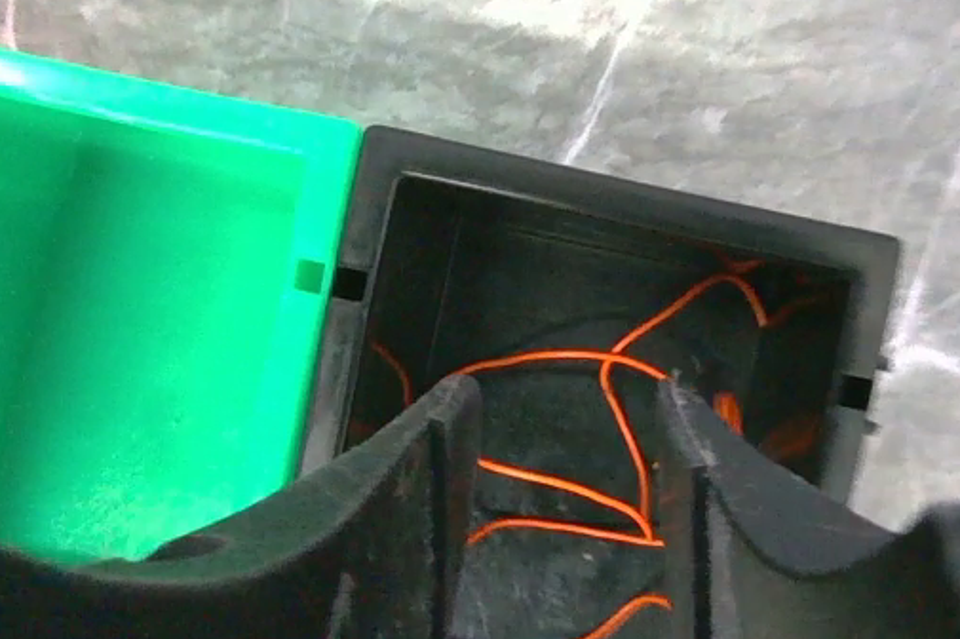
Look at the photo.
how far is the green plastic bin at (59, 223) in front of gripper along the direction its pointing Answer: Roughly 9.6 cm ahead of the tips.
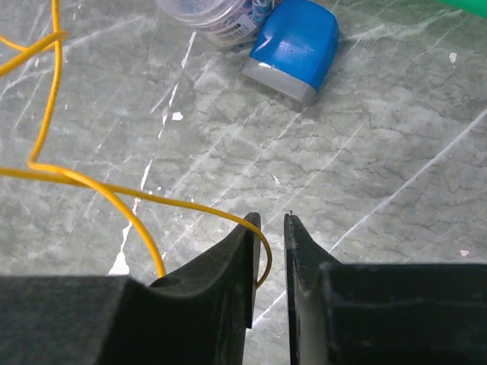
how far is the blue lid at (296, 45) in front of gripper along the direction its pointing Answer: Roughly 9.4 cm ahead of the tips.
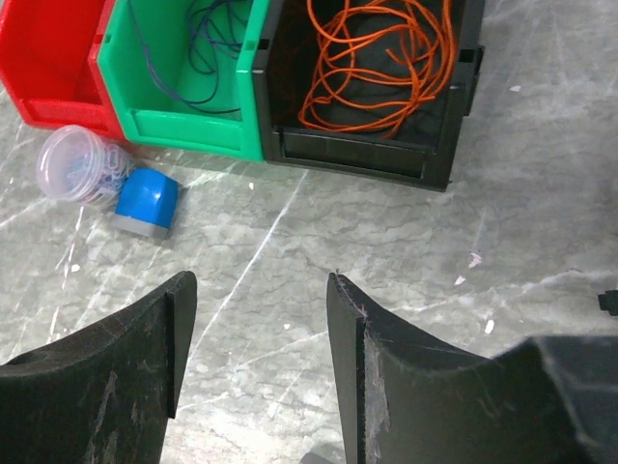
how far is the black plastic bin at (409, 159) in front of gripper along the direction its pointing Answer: Roughly 10.8 cm ahead of the tips.
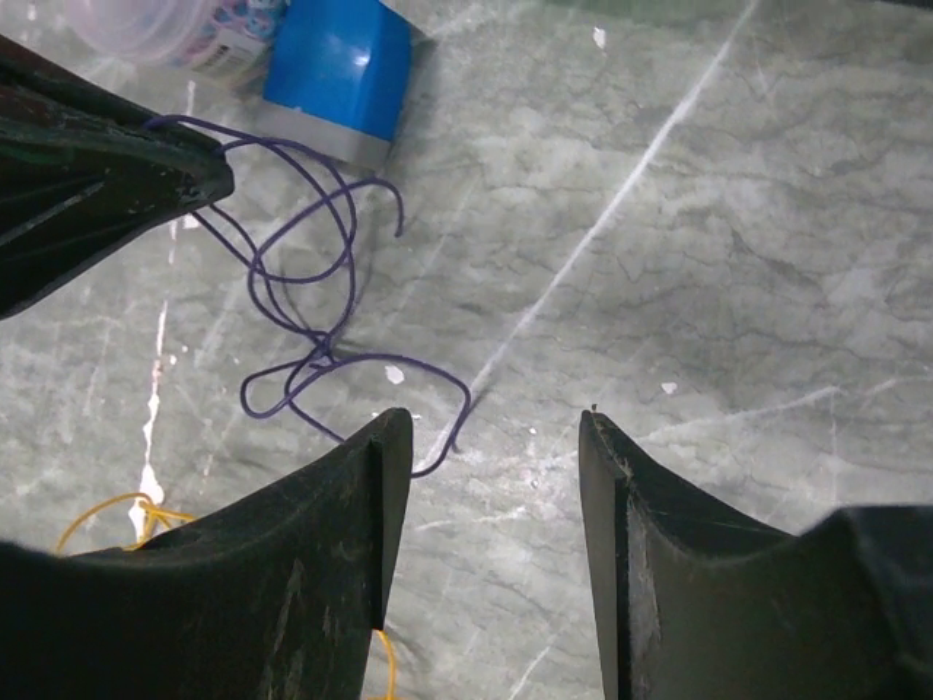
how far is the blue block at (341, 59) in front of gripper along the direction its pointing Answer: Roughly 11.6 cm ahead of the tips.
